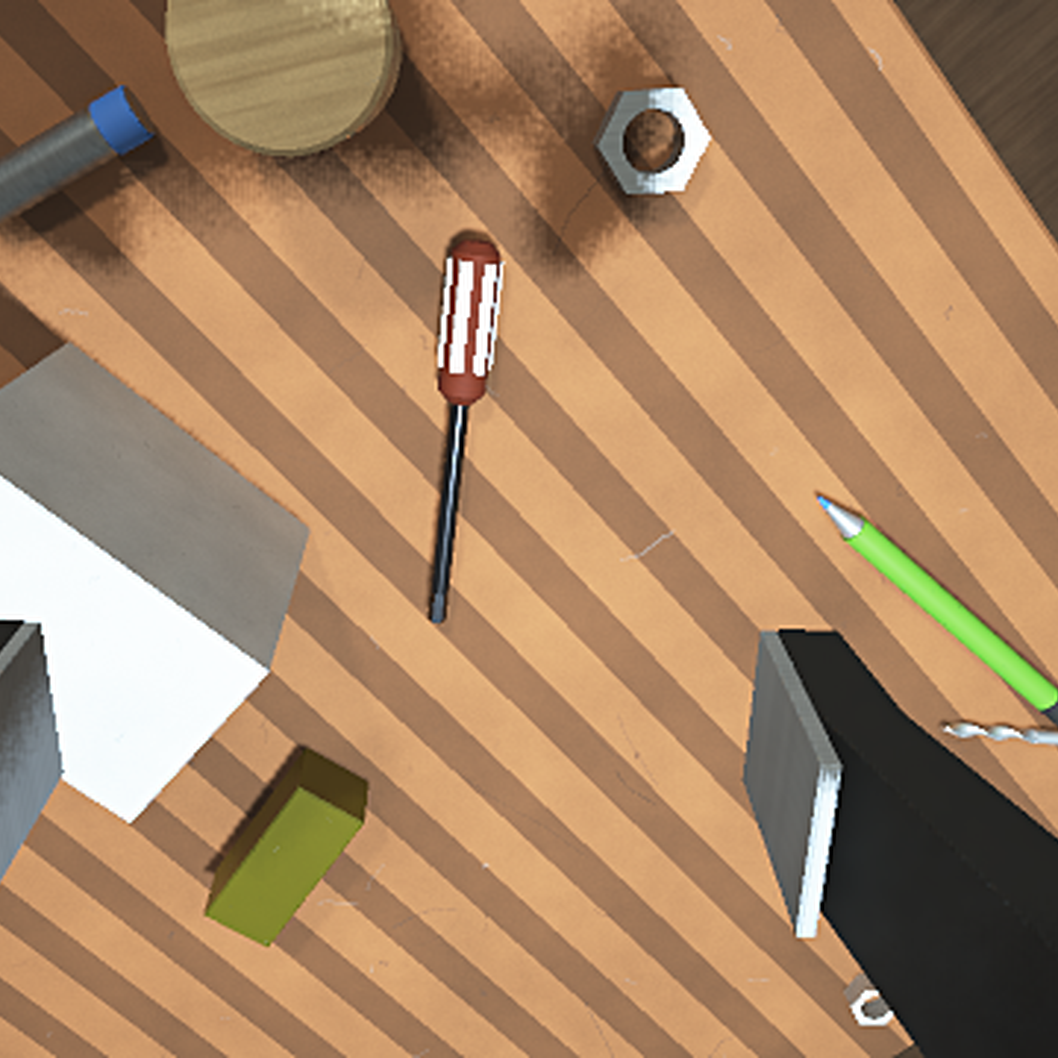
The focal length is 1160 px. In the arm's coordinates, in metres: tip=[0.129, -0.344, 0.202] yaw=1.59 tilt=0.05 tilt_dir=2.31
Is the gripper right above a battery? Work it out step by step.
Battery: pixel (60, 157)
Going straight down, the gripper lands at: (423, 364)
Offset right in the picture ≈ -0.093 m
Offset up in the picture ≈ 0.057 m
Picture right, in the arm's axes = (cos(yaw), sin(yaw)) = (cos(1.59), sin(1.59)) = (-0.019, 1.000)
Picture up, in the arm's axes = (-sin(yaw), cos(yaw)) = (-1.000, -0.019)
Move = offset right × picture right + offset up × picture up = -0.093 × (-0.019, 1.000) + 0.057 × (-1.000, -0.019) = (-0.055, -0.094) m
Target = tip + move = (0.129, -0.344) + (-0.055, -0.094) = (0.074, -0.438) m
Length of the move = √((-0.055)² + (-0.094)²) = 0.109 m
Lined up (within 0.02 m)? 0.109 ≥ 0.02, so no
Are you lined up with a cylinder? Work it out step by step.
Cylinder: pixel (283, 69)
Going straight down, the gripper lands at: (423, 364)
Offset right in the picture ≈ -0.028 m
Offset up in the picture ≈ 0.079 m
Picture right, in the arm's axes = (cos(yaw), sin(yaw)) = (cos(1.59), sin(1.59)) = (-0.019, 1.000)
Picture up, in the arm's axes = (-sin(yaw), cos(yaw)) = (-1.000, -0.019)
Move = offset right × picture right + offset up × picture up = -0.028 × (-0.019, 1.000) + 0.079 × (-1.000, -0.019) = (-0.078, -0.030) m
Target = tip + move = (0.129, -0.344) + (-0.078, -0.030) = (0.051, -0.374) m
Length of the move = √((-0.078)² + (-0.030)²) = 0.084 m
Lined up (within 0.02 m)? 0.084 ≥ 0.02, so no
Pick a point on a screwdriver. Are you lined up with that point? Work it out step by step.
Screwdriver: pixel (462, 383)
Going straight down, the gripper lands at: (423, 364)
Offset right in the picture ≈ 0.011 m
Offset up in the picture ≈ -0.002 m
Picture right, in the arm's axes = (cos(yaw), sin(yaw)) = (cos(1.59), sin(1.59)) = (-0.019, 1.000)
Picture up, in the arm's axes = (-sin(yaw), cos(yaw)) = (-1.000, -0.019)
Move = offset right × picture right + offset up × picture up = 0.011 × (-0.019, 1.000) + (-0.002) × (-1.000, -0.019) = (0.002, 0.011) m
Target = tip + move = (0.129, -0.344) + (0.002, 0.011) = (0.131, -0.333) m
Length of the move = √(0.002² + 0.011²) = 0.011 m
Lined up (within 0.02 m)? 0.011 < 0.02, so yes
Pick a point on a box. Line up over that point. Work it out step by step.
Box: pixel (89, 559)
Going straight down, the gripper lands at: (423, 364)
Offset right in the picture ≈ -0.072 m
Offset up in the picture ≈ -0.023 m
Picture right, in the arm's axes = (cos(yaw), sin(yaw)) = (cos(1.59), sin(1.59)) = (-0.019, 1.000)
Picture up, in the arm's axes = (-sin(yaw), cos(yaw)) = (-1.000, -0.019)
Move = offset right × picture right + offset up × picture up = -0.072 × (-0.019, 1.000) + (-0.023) × (-1.000, -0.019) = (0.024, -0.072) m
Target = tip + move = (0.129, -0.344) + (0.024, -0.072) = (0.153, -0.416) m
Length of the move = √(0.024² + (-0.072)²) = 0.076 m
Lined up to begin with (within 0.02 m)? 0.076 ≥ 0.02, so no
